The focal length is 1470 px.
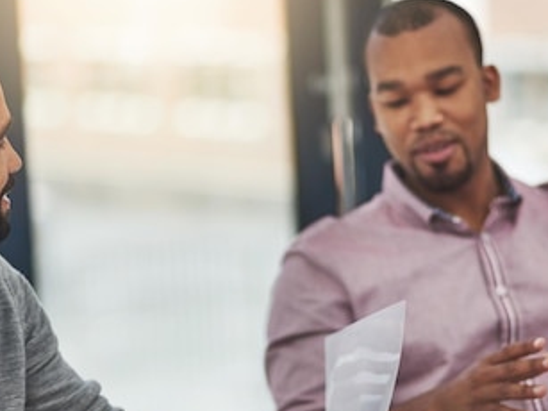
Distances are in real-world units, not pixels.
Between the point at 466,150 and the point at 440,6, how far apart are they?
0.28 meters

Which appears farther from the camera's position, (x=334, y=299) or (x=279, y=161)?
(x=279, y=161)

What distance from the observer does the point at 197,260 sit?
4.65 meters

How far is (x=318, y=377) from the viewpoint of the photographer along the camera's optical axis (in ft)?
7.95

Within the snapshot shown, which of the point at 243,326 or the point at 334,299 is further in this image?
the point at 243,326

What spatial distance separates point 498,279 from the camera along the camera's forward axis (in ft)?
8.50

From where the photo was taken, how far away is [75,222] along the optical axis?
4.15m

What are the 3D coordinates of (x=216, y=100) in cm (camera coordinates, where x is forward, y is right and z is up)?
(465, -18, 33)

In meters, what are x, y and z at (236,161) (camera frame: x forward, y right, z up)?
(4.59, -0.12, 0.14)

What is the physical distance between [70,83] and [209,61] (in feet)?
1.76

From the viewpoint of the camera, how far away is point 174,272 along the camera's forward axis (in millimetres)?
4634

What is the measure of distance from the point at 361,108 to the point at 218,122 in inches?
23.5

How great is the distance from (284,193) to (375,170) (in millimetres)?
291

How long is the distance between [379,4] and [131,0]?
724 mm

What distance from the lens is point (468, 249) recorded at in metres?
2.63

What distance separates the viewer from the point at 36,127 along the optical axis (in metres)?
3.74

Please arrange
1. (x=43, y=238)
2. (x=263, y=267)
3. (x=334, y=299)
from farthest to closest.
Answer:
1. (x=263, y=267)
2. (x=43, y=238)
3. (x=334, y=299)

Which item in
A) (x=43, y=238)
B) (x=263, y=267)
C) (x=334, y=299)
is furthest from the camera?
(x=263, y=267)

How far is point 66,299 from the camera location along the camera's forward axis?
4138 mm

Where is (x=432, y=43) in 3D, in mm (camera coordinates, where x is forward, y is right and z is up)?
(2711, 290, 294)

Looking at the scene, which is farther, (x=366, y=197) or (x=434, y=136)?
(x=366, y=197)

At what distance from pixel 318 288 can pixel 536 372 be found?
2.18 ft

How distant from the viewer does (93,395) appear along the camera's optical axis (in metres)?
2.09
